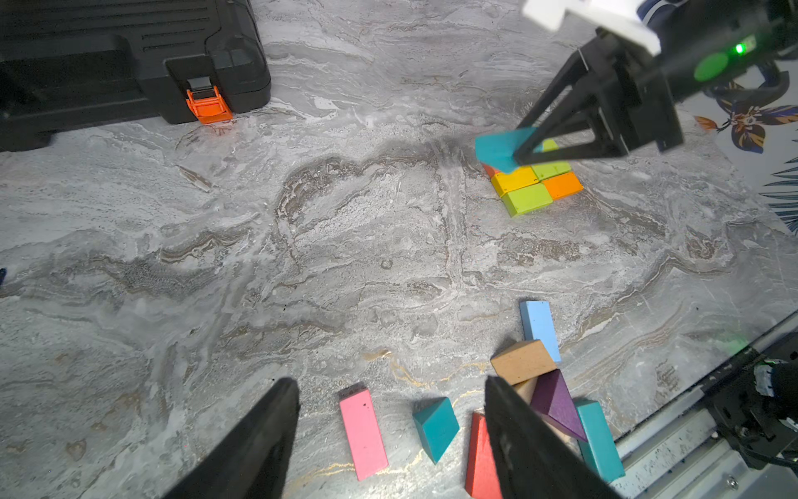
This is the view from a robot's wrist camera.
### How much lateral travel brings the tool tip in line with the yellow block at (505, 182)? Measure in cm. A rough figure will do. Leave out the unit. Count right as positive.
+15

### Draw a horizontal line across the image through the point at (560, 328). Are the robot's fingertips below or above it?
below

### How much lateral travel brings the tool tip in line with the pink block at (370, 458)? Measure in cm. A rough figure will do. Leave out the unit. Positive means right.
-2

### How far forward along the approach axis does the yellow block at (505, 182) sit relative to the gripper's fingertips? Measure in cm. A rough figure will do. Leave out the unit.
30

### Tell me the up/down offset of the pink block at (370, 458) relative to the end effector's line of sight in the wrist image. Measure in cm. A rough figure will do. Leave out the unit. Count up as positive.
-19

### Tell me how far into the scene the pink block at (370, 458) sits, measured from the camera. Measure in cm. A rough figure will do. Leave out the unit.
25

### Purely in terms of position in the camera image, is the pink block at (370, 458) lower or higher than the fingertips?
lower

